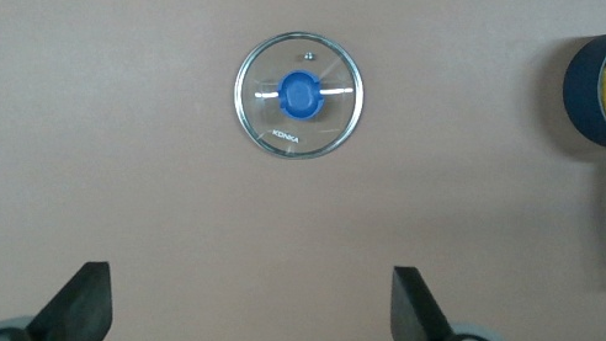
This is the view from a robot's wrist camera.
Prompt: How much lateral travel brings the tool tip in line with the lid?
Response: 3.2cm to the right.

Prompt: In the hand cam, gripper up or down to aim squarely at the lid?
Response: Up.

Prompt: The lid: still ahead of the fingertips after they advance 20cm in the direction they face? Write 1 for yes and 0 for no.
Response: 1

